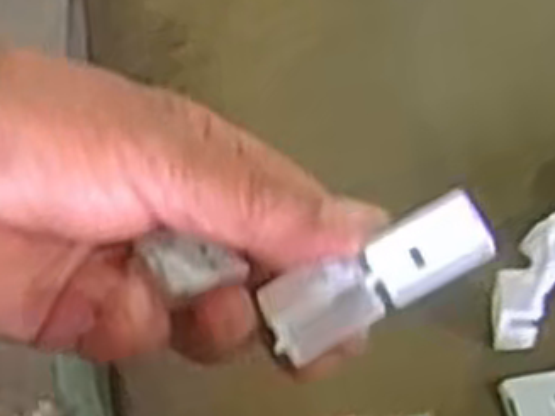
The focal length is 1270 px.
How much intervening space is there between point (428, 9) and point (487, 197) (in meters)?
0.079

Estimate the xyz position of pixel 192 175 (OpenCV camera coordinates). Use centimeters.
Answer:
(-2.0, -0.7, 29.4)

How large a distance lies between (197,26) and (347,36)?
5.4 centimetres

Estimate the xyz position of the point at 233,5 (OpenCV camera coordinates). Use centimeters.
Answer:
(-1.6, -7.3, 46.7)

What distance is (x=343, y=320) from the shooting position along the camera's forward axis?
307 mm

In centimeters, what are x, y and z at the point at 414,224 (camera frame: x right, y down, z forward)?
(3.1, 0.4, 29.6)

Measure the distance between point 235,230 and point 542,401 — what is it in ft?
0.488

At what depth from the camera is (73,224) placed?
0.297 m

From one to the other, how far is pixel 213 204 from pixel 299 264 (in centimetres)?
2.6

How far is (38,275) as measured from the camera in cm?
31.7

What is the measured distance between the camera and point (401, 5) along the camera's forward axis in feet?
1.573

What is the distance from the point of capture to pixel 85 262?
324 millimetres

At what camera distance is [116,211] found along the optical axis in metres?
0.295

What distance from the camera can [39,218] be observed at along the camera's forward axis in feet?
0.968

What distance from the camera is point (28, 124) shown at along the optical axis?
28.8cm

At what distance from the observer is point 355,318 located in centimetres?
30.7
